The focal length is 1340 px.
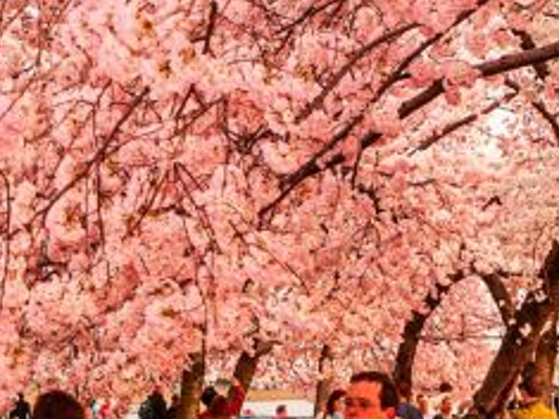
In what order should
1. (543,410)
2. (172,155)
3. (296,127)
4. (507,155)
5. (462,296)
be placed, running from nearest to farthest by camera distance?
(172,155)
(296,127)
(543,410)
(507,155)
(462,296)

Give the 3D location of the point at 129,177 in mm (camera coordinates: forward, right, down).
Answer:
(7442, -834, -179)

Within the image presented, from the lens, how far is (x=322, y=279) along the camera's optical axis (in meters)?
11.7

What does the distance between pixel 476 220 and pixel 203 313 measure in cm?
994

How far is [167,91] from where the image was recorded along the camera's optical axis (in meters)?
4.78

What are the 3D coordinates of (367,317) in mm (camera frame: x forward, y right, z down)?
(13732, 895, 1103)

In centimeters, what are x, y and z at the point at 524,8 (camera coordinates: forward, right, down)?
(1022, 186, -152)

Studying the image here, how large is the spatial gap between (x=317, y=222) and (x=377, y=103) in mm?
3087

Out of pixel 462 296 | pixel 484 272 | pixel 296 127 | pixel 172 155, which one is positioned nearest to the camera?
pixel 172 155

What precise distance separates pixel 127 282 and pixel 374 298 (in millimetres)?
6239

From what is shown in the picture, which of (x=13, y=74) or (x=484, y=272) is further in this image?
(x=484, y=272)

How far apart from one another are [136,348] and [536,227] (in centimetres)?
955

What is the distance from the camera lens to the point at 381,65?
8451mm

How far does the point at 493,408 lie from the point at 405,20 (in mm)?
4399

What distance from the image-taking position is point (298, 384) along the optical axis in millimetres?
35613

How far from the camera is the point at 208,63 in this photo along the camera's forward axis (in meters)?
4.96

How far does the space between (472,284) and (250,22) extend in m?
17.7

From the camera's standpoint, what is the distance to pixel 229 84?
5355 millimetres

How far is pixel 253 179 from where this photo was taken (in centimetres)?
694

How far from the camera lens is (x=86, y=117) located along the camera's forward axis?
5.89 metres

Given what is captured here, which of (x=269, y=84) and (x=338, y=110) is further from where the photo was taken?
(x=338, y=110)

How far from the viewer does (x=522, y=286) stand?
1587 cm
